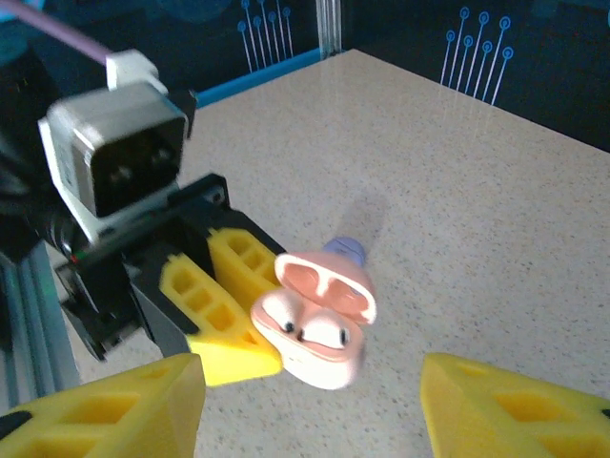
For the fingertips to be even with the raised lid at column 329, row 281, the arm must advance 5 centimeters.
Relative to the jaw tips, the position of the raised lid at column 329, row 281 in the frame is higher.
